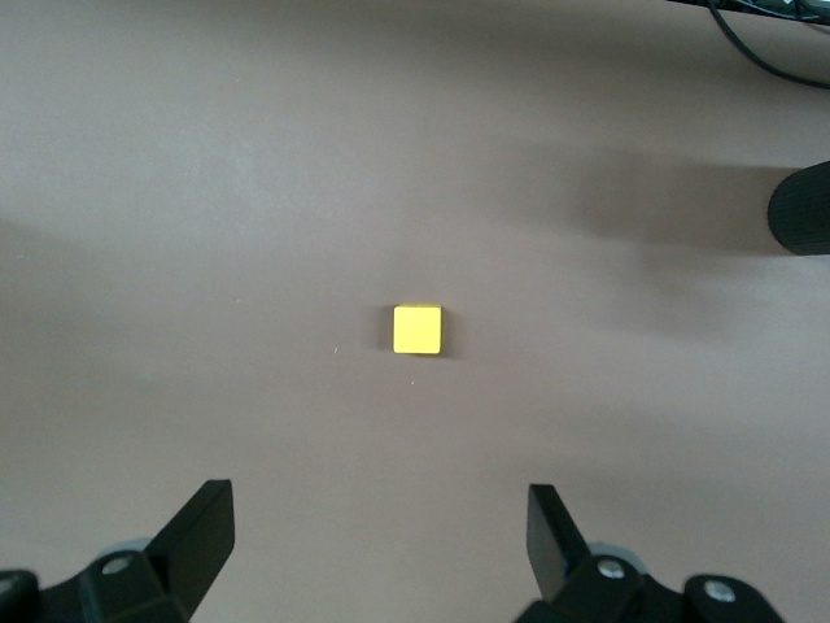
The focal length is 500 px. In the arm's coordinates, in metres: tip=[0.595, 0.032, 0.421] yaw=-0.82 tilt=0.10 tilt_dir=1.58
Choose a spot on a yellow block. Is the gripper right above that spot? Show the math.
Yellow block: at (416, 331)
Where the gripper would land: (430, 352)
Error right in the image ≈ -0.015 m
Error up in the image ≈ 0.022 m
Image right, in the arm's axes = (cos(yaw), sin(yaw)) = (cos(-0.82), sin(-0.82)) = (0.682, -0.731)
Image up, in the arm's axes = (-sin(yaw), cos(yaw)) = (0.731, 0.682)
Move = error right × image right + error up × image up = -0.015 × (0.682, -0.731) + 0.022 × (0.731, 0.682) = (0.006, 0.026) m
Goal = tip + move = (0.595, 0.032) + (0.006, 0.026) = (0.601, 0.058) m
Distance to move = √(0.006² + 0.026²) = 0.027 m
Lined up (within 0.02 m)? 0.027 ≥ 0.02, so no
